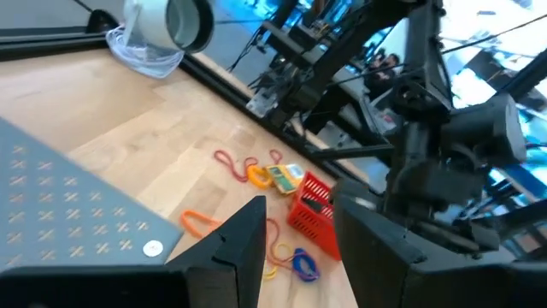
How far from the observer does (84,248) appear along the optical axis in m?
0.140

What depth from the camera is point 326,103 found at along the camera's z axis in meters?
1.047

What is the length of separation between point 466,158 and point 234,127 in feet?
1.460

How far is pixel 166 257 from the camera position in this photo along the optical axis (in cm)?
16.3

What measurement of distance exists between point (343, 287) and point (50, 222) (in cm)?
41.6

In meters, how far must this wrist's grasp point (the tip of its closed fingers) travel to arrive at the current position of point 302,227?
0.377

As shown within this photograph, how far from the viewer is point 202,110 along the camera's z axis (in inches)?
23.00

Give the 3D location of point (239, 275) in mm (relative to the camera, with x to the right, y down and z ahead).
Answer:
(-8, 26, 60)

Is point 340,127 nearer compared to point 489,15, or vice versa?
point 340,127

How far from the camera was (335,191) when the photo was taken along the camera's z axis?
32.0 cm

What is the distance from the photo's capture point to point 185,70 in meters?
0.670

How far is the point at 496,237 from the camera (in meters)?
0.295

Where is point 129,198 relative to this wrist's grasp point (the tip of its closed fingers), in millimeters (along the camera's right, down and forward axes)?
(-103, 8, 65)

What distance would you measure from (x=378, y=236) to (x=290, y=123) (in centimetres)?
67.0

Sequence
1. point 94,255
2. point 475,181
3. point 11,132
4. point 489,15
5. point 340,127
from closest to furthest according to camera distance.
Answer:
point 94,255
point 11,132
point 475,181
point 340,127
point 489,15

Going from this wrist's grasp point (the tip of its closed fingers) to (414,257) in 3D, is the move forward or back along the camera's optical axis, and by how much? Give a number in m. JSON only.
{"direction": "back", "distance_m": 0.049}

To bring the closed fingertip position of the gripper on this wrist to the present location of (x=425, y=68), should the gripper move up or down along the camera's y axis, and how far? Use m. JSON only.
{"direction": "up", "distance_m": 0.137}

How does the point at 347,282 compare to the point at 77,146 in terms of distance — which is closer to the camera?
the point at 77,146

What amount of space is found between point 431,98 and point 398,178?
0.110m

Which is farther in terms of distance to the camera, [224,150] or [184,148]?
[224,150]

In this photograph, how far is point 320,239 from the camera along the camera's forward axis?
472 millimetres

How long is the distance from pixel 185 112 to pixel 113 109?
0.451 feet

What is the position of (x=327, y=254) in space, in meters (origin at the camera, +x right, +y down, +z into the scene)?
(0.091, 0.170, 0.480)

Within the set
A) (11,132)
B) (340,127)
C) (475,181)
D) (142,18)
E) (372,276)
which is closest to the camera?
(372,276)

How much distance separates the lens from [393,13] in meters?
0.511

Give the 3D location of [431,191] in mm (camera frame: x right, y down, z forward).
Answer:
(154, 34, 272)

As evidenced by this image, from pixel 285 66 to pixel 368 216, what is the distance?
1.029m
